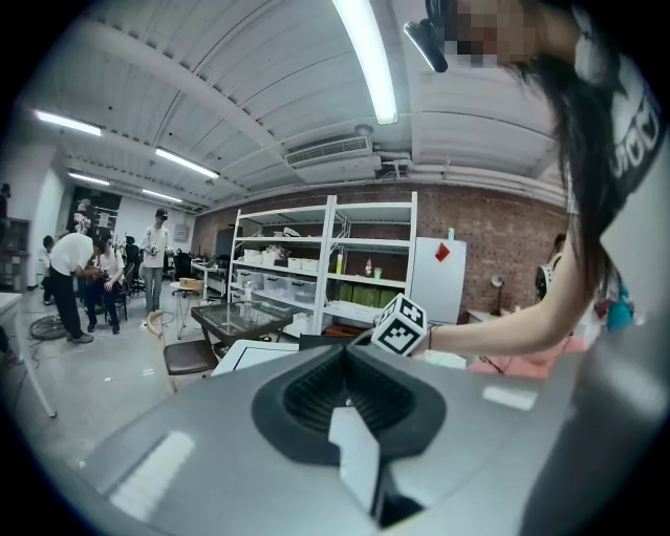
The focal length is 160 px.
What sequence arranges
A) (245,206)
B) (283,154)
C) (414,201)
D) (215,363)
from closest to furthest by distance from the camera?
(215,363) → (414,201) → (283,154) → (245,206)

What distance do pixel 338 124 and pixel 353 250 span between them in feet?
5.54

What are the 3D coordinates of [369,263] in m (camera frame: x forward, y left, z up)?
(1.788, -0.397, 0.048)

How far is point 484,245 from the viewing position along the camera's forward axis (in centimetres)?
170.8

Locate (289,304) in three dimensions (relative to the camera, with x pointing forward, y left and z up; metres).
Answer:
(2.211, 0.651, -0.531)

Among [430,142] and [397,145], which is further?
[397,145]

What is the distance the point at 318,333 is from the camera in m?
1.89

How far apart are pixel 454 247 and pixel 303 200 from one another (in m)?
2.67

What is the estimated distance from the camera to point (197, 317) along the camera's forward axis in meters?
0.94

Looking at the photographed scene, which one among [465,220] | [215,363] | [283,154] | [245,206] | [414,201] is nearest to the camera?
[215,363]

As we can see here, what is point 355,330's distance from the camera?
209.9cm

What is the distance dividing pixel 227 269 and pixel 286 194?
7.697ft

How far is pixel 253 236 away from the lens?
3.34m

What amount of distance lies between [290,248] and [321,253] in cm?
109.5

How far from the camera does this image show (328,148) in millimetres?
1843

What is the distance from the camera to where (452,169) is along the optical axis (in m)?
1.56

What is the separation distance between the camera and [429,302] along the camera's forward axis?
1.47 m

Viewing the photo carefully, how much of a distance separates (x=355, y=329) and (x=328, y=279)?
82.2 centimetres

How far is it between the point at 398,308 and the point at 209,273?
5403 millimetres

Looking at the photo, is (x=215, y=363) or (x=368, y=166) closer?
(x=215, y=363)

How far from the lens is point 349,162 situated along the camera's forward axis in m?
1.96

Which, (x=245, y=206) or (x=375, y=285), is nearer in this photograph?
(x=375, y=285)

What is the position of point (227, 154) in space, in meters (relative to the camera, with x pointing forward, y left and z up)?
(2.219, 1.996, 2.083)
